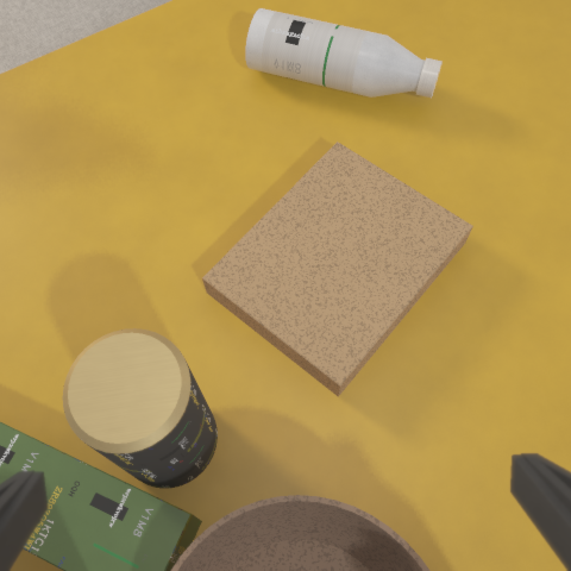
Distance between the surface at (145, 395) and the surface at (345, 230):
21.2 cm
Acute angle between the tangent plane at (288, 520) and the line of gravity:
13 degrees
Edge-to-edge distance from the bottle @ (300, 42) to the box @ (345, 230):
6.2 cm
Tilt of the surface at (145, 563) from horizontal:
0 degrees
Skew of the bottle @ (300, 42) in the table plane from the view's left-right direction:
20 degrees
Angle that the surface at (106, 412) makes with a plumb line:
90 degrees
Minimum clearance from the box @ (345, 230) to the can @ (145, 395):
6.3 cm
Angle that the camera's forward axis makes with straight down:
26 degrees
